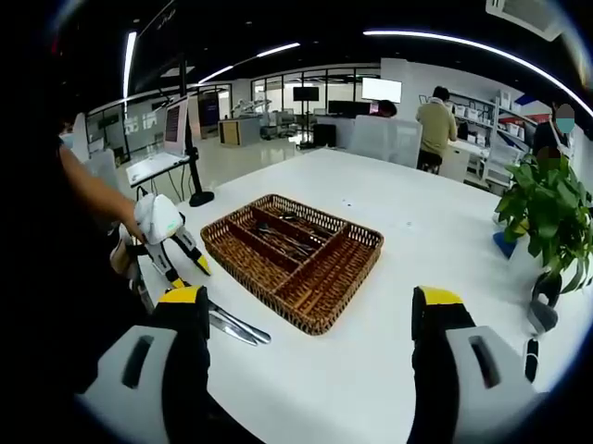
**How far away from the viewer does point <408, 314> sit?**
That's 0.274m.

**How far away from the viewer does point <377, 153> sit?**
That's 1.122m.

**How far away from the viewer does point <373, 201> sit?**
That's 0.640m.

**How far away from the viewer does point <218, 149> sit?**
That's 4.838m.

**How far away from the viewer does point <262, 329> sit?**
That's 0.266m.

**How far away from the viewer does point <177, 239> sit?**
That's 0.311m.

